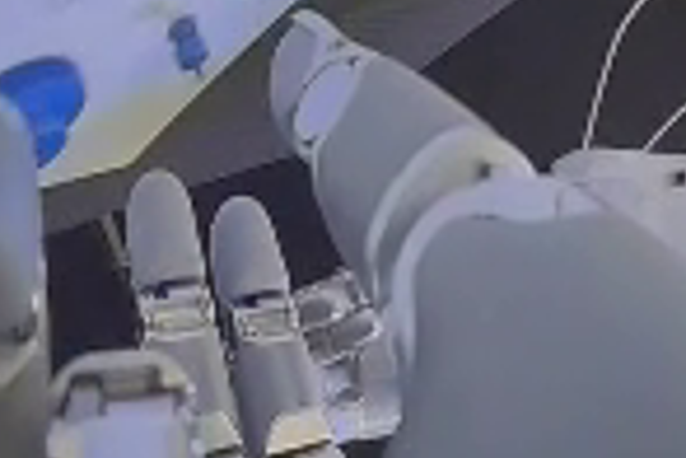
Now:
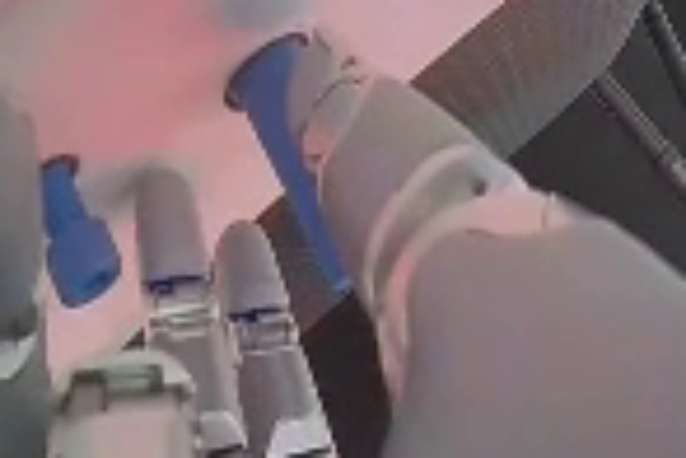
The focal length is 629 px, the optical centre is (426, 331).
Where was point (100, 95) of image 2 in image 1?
out of view
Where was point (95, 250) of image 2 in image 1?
out of view
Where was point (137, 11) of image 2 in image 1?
out of view
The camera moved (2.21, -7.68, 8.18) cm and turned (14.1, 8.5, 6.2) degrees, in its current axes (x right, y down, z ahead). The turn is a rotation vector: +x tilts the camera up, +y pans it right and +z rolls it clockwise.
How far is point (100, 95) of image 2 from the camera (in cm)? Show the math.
Match in image 1: out of view, so can't triangulate
Estimated depth: about 9.8 cm
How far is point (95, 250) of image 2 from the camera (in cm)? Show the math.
Match in image 1: out of view, so can't triangulate
Estimated depth: about 10.3 cm
